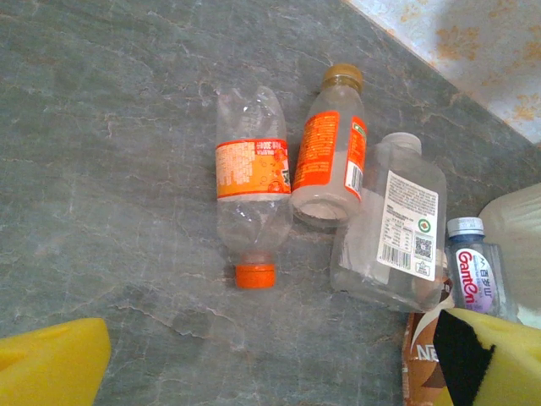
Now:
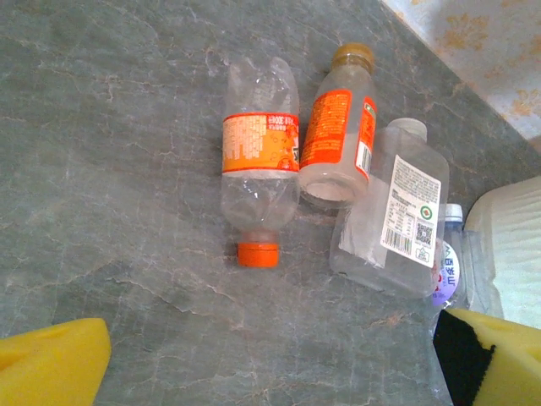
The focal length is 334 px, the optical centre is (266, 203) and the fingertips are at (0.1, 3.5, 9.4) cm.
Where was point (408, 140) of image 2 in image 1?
[401, 155]
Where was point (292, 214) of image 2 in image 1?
[286, 234]
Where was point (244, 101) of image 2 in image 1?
[233, 130]
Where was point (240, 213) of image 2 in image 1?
[235, 236]
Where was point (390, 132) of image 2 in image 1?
[382, 148]
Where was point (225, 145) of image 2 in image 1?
[218, 172]
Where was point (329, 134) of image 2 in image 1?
[318, 156]
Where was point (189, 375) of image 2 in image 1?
[192, 397]
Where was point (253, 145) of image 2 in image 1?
[243, 170]
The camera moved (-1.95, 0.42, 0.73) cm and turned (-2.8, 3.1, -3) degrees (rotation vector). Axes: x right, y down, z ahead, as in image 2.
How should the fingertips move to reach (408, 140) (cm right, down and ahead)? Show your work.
In image 1: (401, 155)
Lens distortion: small
Corrected for the turn = (401, 155) rotated by (2.8, -3.1, 3) degrees = (384, 146)
Parallax in x = 384 - 408 = -24 px
Pixels from centre = 384 - 266 = 118 px
Depth = (focal length * move right - pixels from centre * move ahead) / parallax = (334 * (-1.95) - 118 * 0.73) / (-24) = (-651.3 - 86.14) / (-24) = -737.44 / (-24) = 30.7 cm
Right of the camera = (x - centre x) * depth / focal length = (408 - 266) * 30.7 / 334 = 13.1 cm
Down from the camera = (y - centre y) * depth / focal length = (140 - 203) * 30.7 / 334 = -5.8 cm
Offset = (right, down, depth) - fingertips = (13.1, -5.8, 30.7) - (0.1, 3.5, 9.4) = (13.0, -9.3, 21.3) cm
Between the fingers? no
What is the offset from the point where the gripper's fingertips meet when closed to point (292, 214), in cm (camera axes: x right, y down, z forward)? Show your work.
In image 1: (286, 234)
Lens distortion: small
Corrected for the turn = (286, 234) rotated by (2.8, -3.1, 3) degrees = (267, 218)
Parallax in x = 267 - 292 = -25 px
Pixels from centre = 267 - 266 = 1 px
Depth = (focal length * move right - pixels from centre * move ahead) / parallax = (334 * (-1.95) - 1 * 0.73) / (-25) = (-651.3 - 0.73) / (-25) = -652.03 / (-25) = 26.1 cm
Right of the camera = (x - centre x) * depth / focal length = (292 - 266) * 26.1 / 334 = 2.0 cm
Down from the camera = (y - centre y) * depth / focal length = (214 - 203) * 26.1 / 334 = 0.9 cm
Offset = (right, down, depth) - fingertips = (2.0, 0.9, 26.1) - (0.1, 3.5, 9.4) = (1.9, -2.6, 16.7) cm
Between the fingers? no
